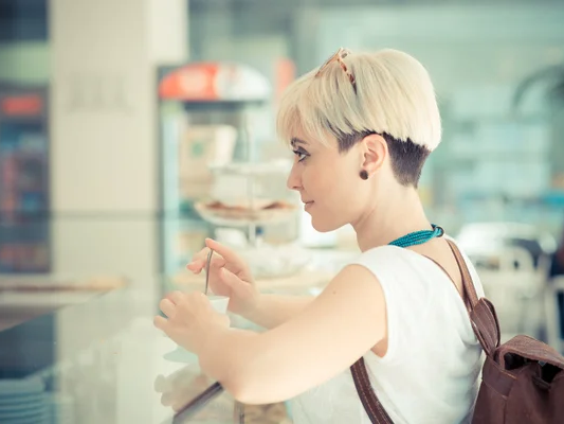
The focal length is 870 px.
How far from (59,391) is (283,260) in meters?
0.90

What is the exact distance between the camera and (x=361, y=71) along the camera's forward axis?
1060mm

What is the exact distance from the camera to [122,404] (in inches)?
43.4

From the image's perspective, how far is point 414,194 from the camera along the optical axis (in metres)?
1.15

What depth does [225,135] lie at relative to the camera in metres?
5.69

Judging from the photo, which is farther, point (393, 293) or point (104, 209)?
point (104, 209)

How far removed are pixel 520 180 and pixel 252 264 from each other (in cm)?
487

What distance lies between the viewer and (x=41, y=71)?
252 inches

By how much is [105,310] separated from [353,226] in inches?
31.6

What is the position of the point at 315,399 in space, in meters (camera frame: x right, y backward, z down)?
(0.05, -1.15, 0.25)

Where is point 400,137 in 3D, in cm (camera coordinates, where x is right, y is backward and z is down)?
(15, -108, -9)

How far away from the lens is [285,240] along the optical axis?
2418 millimetres

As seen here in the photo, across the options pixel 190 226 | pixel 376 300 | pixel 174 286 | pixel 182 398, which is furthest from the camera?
pixel 190 226

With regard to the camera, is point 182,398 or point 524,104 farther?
point 524,104

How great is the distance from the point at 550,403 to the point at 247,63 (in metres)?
5.62

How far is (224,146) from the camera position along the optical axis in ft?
18.7

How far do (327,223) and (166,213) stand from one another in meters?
4.90

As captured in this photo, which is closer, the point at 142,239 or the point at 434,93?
the point at 434,93

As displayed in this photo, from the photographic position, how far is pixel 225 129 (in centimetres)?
572

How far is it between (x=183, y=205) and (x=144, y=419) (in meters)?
4.87

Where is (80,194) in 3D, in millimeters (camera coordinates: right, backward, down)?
(-1399, -6016, -122)

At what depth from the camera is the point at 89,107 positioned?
5954mm

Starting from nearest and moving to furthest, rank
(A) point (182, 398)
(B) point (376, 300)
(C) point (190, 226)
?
(B) point (376, 300), (A) point (182, 398), (C) point (190, 226)
